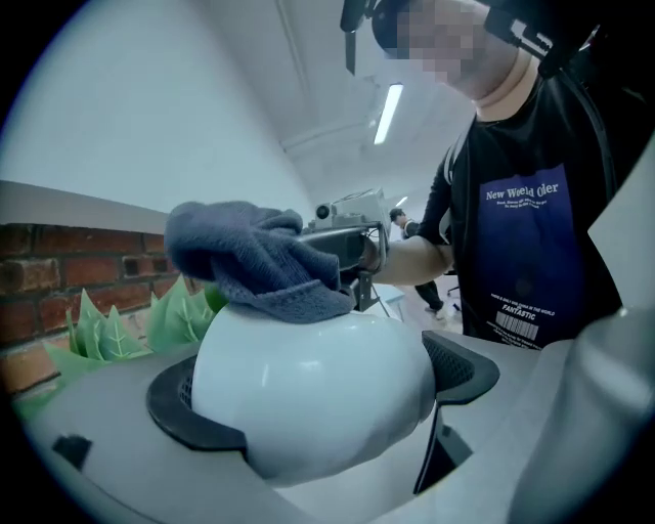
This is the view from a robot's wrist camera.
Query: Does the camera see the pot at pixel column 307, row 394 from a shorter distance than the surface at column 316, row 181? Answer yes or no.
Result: yes
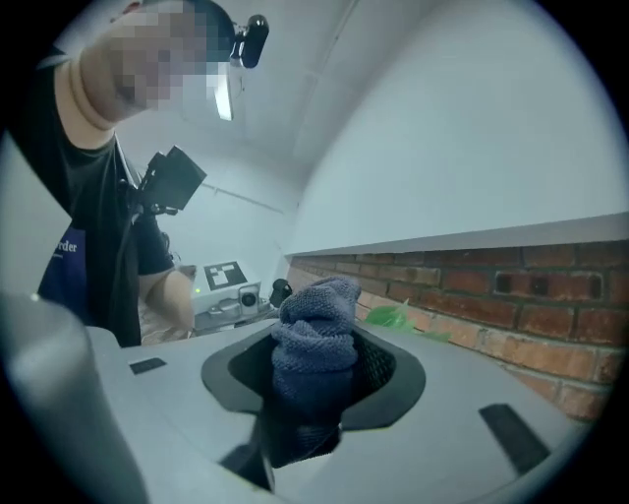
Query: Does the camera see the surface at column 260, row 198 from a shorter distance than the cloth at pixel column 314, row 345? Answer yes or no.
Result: no
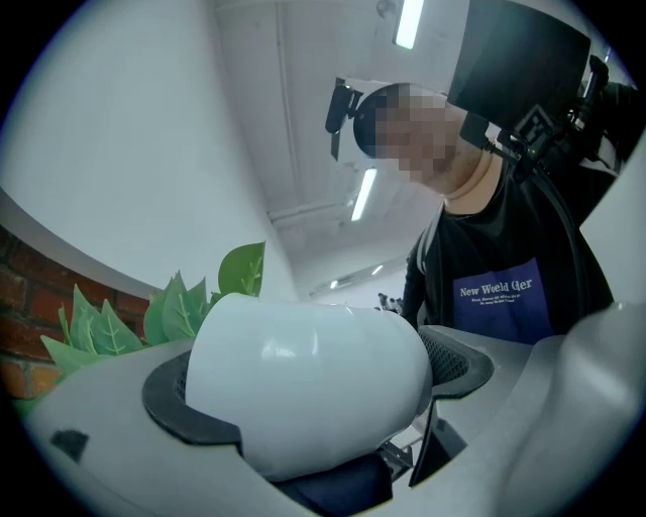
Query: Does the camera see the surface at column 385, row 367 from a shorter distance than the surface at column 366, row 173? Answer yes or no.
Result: yes
